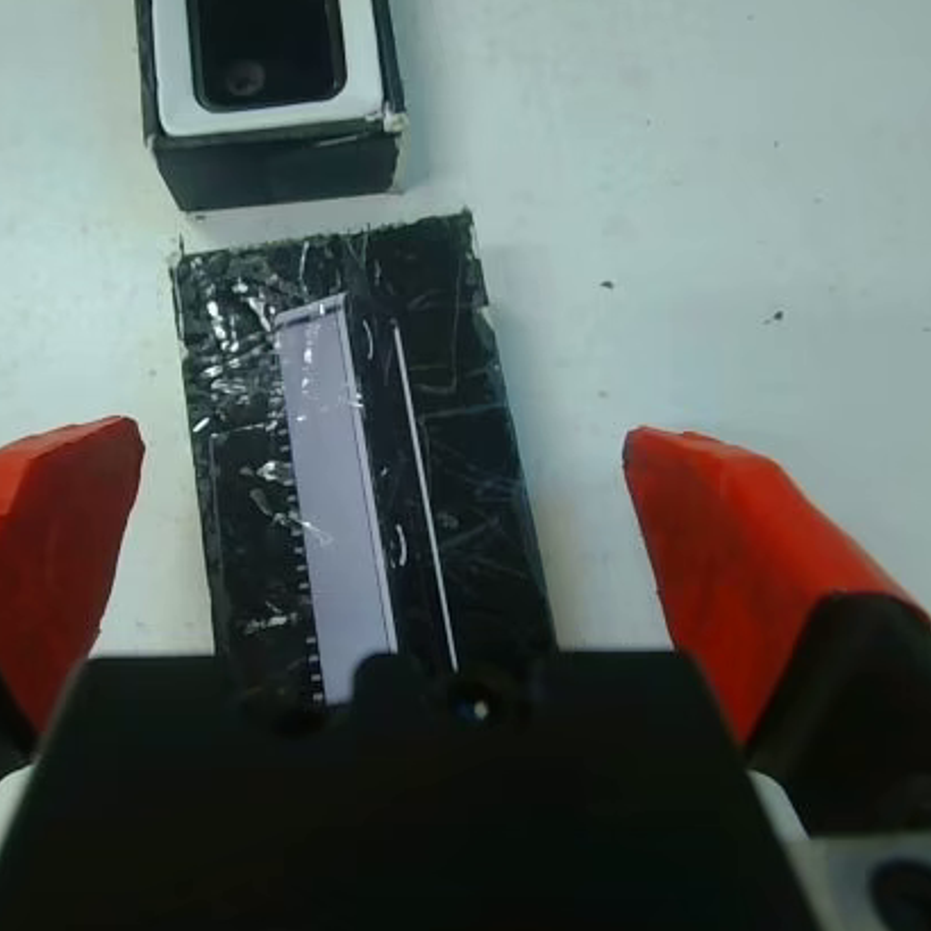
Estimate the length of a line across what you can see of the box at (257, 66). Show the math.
True size ≈ 4.9 cm
Edges: (142, 74), (396, 58)
Size in the image = √((396 − 142)² + (74 − 58)²) = 255 px
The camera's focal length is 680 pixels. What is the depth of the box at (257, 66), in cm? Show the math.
Distance from the camera = focal length × true size ÷ size in the image = 680 × 4.9 ÷ 255 = 13.1 cm
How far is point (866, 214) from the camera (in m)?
0.148
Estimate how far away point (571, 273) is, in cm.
14.7
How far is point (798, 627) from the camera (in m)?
0.076
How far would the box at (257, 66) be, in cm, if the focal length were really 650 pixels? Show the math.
Distance from the camera = focal length × true size ÷ size in the image = 650 × 4.9 ÷ 255 = 12.5 cm
